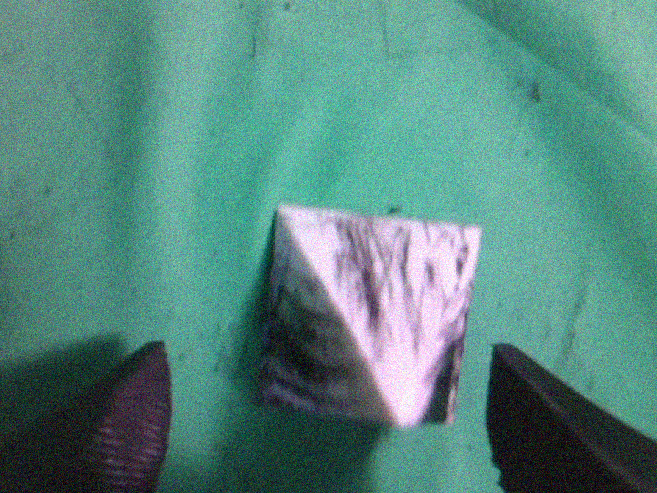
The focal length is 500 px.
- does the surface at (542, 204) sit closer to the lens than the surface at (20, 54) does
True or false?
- False
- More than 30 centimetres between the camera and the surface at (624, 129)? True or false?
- False
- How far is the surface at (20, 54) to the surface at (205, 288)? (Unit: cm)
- 8.5 centimetres
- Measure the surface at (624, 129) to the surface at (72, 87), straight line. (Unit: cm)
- My estimate is 17.2 centimetres.
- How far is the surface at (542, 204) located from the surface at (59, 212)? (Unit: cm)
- approx 15.1 centimetres
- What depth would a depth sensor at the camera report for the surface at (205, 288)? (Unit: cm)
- I'd estimate 15.5 centimetres.
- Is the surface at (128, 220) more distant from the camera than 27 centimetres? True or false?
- False
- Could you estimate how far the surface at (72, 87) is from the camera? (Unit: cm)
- That's 14.6 centimetres.
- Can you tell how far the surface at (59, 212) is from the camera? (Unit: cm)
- The camera is 15.1 centimetres from the surface at (59, 212).
